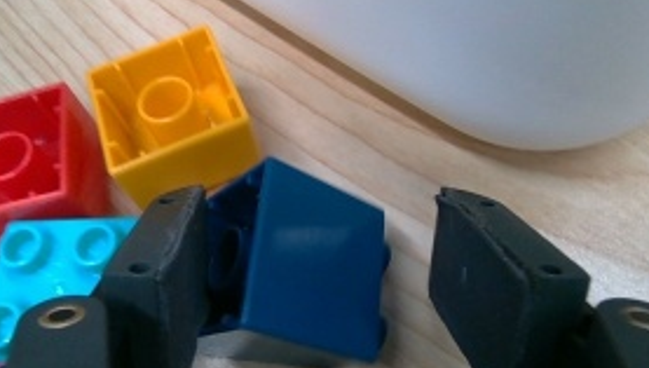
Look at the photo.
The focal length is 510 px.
camera to the point at column 188, row 10 longer than camera to the point at column 568, row 66?

Yep

How far away from the viewer does the red brick seen at column 10, row 165 sit? A rough figure will do.

Roughly 11cm

Need depth of the light blue brick seen at column 43, row 275 from the camera. A rough figure will do.

Roughly 10cm

